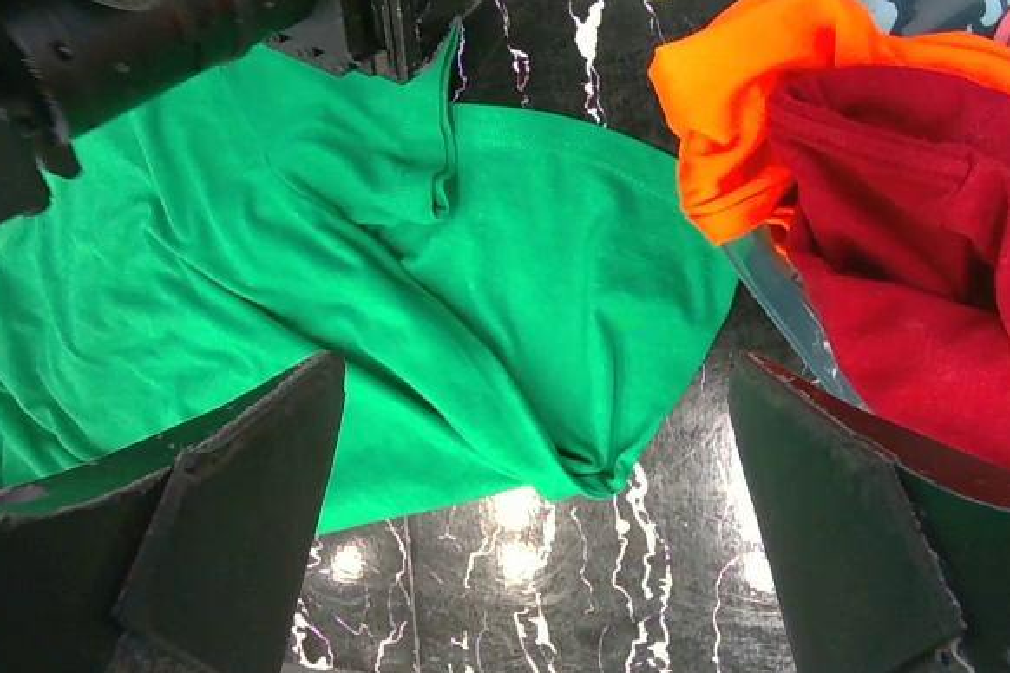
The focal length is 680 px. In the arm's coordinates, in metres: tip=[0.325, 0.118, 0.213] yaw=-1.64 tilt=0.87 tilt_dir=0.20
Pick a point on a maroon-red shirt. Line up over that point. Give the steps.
Maroon-red shirt: pixel (934, 240)
Going straight down, the gripper lands at: (655, 303)
Gap right in the image ~ 0.100 m
Gap up in the image ~ 0.028 m
Image right, in the arm's axes = (cos(yaw), sin(yaw)) = (cos(-1.64), sin(-1.64)) = (-0.069, -0.998)
Image up, in the arm's axes = (-sin(yaw), cos(yaw)) = (0.998, -0.069)
Move = gap right * image right + gap up * image up = 0.100 * (-0.069, -0.998) + 0.028 * (0.998, -0.069) = (0.021, -0.102) m
New position = tip + move = (0.325, 0.118) + (0.021, -0.102) = (0.346, 0.016) m
Distance to move = sqrt(0.021**2 + (-0.102)**2) = 0.104 m
Already lined up (within 0.02 m)? 0.104 >= 0.02, so no
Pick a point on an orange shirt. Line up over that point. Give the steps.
Orange shirt: pixel (760, 84)
Going straight down, the gripper lands at: (655, 303)
Gap right in the image ~ 0.048 m
Gap up in the image ~ 0.083 m
Image right, in the arm's axes = (cos(yaw), sin(yaw)) = (cos(-1.64), sin(-1.64)) = (-0.069, -0.998)
Image up, in the arm's axes = (-sin(yaw), cos(yaw)) = (0.998, -0.069)
Move = gap right * image right + gap up * image up = 0.048 * (-0.069, -0.998) + 0.083 * (0.998, -0.069) = (0.080, -0.054) m
New position = tip + move = (0.325, 0.118) + (0.080, -0.054) = (0.405, 0.064) m
Distance to move = sqrt(0.080**2 + (-0.054)**2) = 0.097 m
Already lined up (within 0.02 m)? 0.097 >= 0.02, so no
